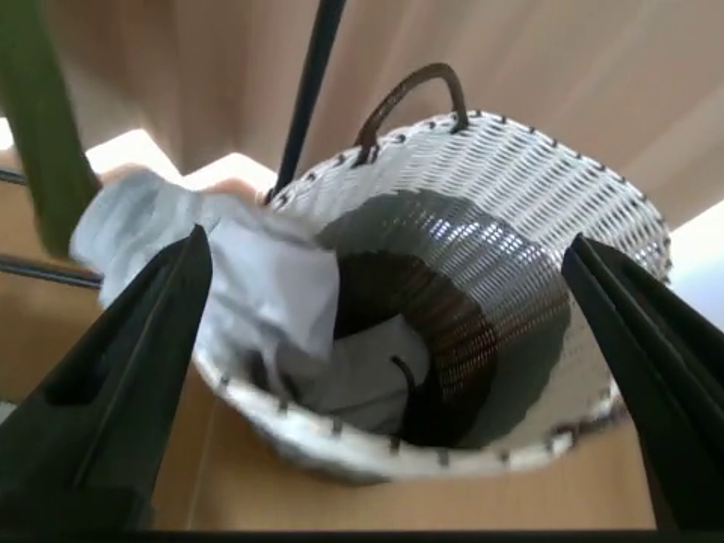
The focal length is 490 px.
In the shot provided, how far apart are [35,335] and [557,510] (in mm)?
857

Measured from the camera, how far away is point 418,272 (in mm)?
830

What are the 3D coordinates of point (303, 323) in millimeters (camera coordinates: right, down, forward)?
(-50, 46, 431)

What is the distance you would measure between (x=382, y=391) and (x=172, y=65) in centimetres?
61.1

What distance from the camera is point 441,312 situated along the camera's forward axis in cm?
82.7

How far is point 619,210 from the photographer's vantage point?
1.897 feet

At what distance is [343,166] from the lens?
19.41 inches

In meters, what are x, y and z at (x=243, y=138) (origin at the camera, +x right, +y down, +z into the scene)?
(-0.217, -0.246, 0.900)

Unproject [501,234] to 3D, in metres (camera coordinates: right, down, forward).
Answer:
(0.200, -0.053, 0.705)

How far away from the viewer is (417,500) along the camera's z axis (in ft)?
2.48

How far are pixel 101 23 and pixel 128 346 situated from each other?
2.523 ft

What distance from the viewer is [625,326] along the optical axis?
0.11 metres

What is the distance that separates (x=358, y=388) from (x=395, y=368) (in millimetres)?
75

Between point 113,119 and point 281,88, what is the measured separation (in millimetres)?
323

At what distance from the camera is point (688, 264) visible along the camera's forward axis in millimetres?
857

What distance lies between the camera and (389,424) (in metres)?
0.79

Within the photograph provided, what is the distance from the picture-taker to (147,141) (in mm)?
891

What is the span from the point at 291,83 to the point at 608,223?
50.8 cm
